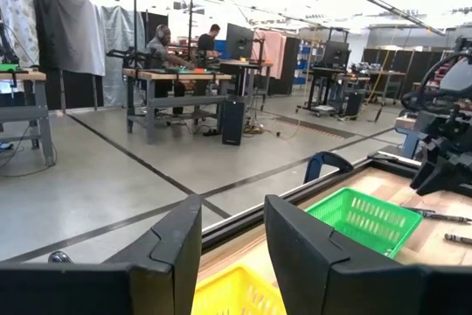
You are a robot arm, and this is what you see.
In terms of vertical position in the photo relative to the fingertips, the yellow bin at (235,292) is further down.
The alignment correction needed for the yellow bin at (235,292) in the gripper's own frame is 0.013 metres to the right and 0.151 metres down.
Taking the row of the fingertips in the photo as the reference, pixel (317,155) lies above it.
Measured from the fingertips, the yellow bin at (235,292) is 0.186 metres away.
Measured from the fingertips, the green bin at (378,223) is 0.410 metres away.
